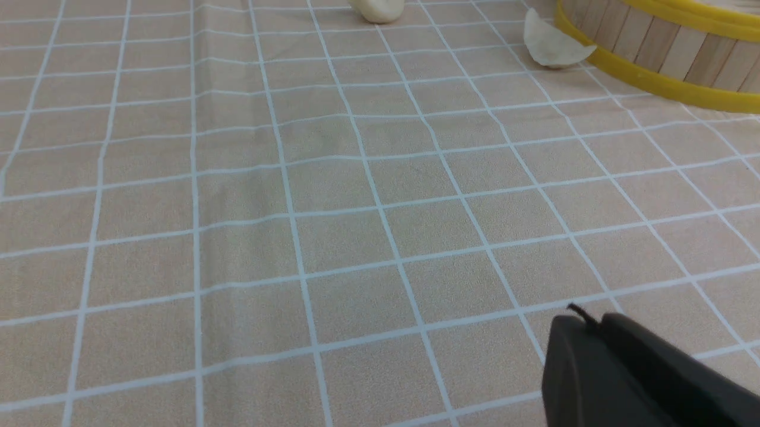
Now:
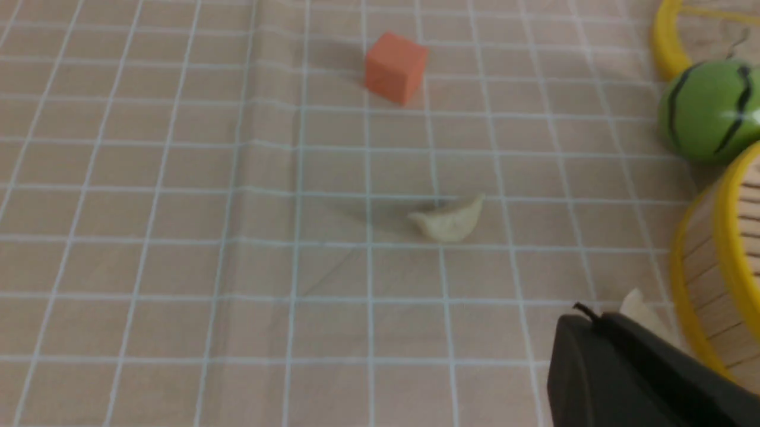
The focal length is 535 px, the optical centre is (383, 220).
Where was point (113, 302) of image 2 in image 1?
[100, 73]
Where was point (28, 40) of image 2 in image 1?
out of view
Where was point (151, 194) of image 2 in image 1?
[120, 19]
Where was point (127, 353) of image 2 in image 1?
[121, 97]
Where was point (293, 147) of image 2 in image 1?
out of view
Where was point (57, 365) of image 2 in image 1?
[54, 107]
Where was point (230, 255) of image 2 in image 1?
[201, 41]
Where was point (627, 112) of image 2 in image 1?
out of view
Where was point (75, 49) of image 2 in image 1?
out of view
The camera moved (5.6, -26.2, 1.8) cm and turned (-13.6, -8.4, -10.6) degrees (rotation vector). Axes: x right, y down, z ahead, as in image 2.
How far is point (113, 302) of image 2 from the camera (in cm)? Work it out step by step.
Match in image 1: (100, 73)
Lens distortion: small
Corrected for the turn = (100, 73) rotated by (13.6, 8.4, 10.6) degrees = (214, -108)
Disparity in y = -108 - 302 = -410 px
Pixels from centre = -108 - 220 = -328 px
Depth = (focal length * move down - pixels from centre * move ahead) / disparity = (535 * (-26.2) - (-328) * 1.8) / (-410) = (-14017 - (-590.4)) / (-410) = -13426.6 / (-410) = 32.7 cm
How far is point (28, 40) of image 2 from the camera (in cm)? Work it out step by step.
Match in image 1: out of view, so can't triangulate
Estimated depth ≈ 43.5 cm
